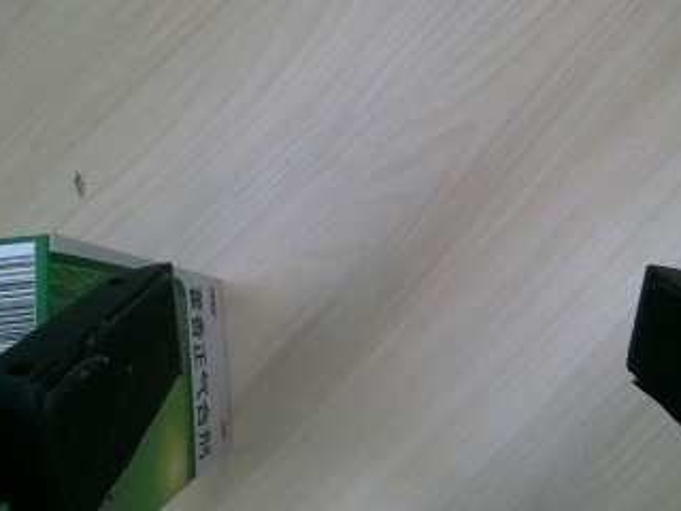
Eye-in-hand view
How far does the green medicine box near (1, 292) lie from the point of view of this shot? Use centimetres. Roughly 12.5 centimetres.
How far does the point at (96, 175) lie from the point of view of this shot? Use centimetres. Roughly 28.4 centimetres.
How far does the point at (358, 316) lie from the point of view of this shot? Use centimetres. Roughly 25.5 centimetres.
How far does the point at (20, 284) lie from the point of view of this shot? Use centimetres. Roughly 12.5 centimetres.
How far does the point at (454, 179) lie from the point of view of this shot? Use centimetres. Roughly 25.8 centimetres.
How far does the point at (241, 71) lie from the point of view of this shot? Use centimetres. Roughly 28.2 centimetres.
